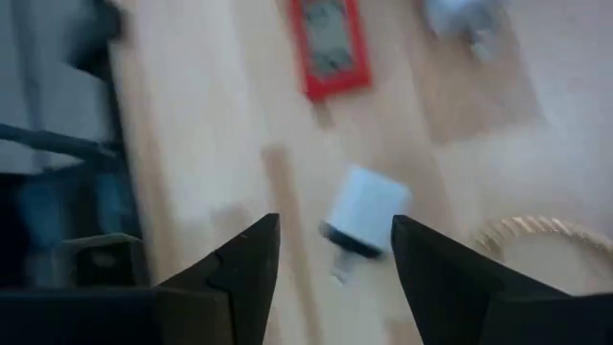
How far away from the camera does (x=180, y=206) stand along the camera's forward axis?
202 mm

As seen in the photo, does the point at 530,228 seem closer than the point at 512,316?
No

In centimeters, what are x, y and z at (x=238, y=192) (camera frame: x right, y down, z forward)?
(-4.1, 1.0, 18.7)

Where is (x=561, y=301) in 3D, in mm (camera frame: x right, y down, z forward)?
(35, 18, 43)

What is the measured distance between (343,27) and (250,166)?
0.09 meters

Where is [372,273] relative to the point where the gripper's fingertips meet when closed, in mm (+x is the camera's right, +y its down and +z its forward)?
(22, 31, 48)

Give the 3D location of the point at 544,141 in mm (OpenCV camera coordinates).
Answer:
(103, -15, 134)

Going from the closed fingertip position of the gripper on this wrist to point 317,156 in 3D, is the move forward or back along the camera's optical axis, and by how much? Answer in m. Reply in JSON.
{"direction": "forward", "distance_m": 0.061}

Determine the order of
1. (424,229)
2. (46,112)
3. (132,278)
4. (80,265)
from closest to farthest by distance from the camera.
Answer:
(424,229) → (80,265) → (132,278) → (46,112)

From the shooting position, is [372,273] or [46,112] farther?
[46,112]

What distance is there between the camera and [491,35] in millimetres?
143

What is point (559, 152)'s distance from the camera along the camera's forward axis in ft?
0.43

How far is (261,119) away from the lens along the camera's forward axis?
183 millimetres

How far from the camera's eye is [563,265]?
0.13 metres

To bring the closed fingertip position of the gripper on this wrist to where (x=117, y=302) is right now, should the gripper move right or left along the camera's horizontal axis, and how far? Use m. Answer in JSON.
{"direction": "left", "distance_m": 0.032}

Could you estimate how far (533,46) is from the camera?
5.39 inches

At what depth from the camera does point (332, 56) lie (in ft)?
0.51

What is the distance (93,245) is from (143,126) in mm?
84

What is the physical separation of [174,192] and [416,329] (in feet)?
0.53

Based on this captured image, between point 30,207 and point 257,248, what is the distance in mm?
183

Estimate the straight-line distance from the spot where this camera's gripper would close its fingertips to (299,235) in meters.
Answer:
0.07

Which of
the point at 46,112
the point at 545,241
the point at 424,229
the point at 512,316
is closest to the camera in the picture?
the point at 512,316

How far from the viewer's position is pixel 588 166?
128mm

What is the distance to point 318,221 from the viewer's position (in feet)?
0.55

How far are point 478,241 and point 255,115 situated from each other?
134 millimetres

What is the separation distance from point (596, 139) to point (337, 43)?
0.393 feet
